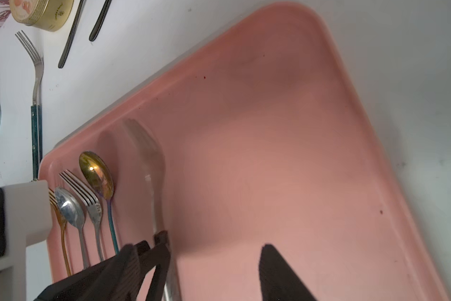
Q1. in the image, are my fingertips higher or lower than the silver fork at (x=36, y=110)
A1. lower

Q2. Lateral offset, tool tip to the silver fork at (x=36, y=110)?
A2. left: 9.5 in

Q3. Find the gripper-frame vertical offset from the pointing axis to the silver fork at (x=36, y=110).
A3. down: 2.3 in

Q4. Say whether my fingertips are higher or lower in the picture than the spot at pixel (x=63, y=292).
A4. higher

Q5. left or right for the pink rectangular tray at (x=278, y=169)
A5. right

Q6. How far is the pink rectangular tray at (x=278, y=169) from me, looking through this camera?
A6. roughly 6.7 in

